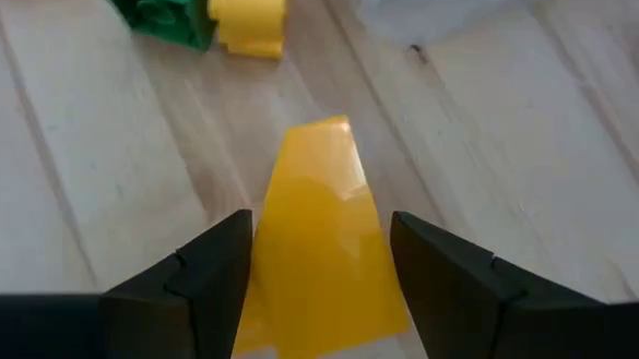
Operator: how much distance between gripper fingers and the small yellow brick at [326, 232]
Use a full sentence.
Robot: The gap from the gripper tips to the small yellow brick at [326, 232] is around 0.8 centimeters.
